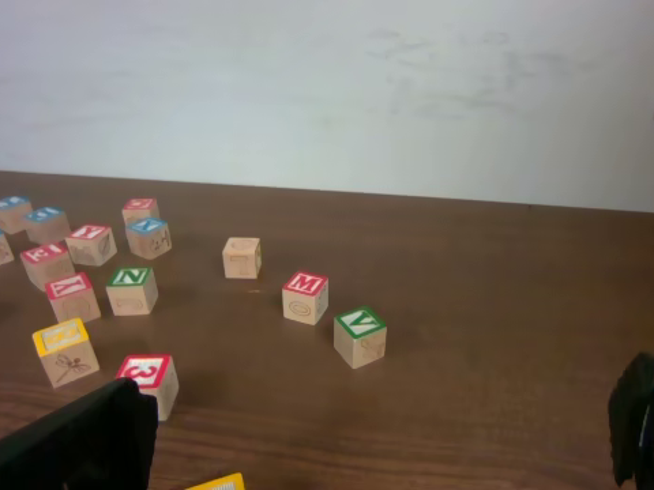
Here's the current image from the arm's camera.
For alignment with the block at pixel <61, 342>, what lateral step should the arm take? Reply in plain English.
I'd say 20.8 centimetres left.
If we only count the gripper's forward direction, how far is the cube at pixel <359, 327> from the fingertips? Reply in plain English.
Around 20.3 centimetres to go.
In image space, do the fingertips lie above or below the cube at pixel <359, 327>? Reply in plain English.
The fingertips appear below the cube at pixel <359, 327> in the photo.
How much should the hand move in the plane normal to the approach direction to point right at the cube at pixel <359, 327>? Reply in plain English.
It's 0.2 centimetres left and 12.2 centimetres down.
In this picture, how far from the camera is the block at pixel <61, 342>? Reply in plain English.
Approximately 30.4 centimetres.
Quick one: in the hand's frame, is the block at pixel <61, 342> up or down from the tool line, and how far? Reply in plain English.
Shift 11.7 centimetres down.
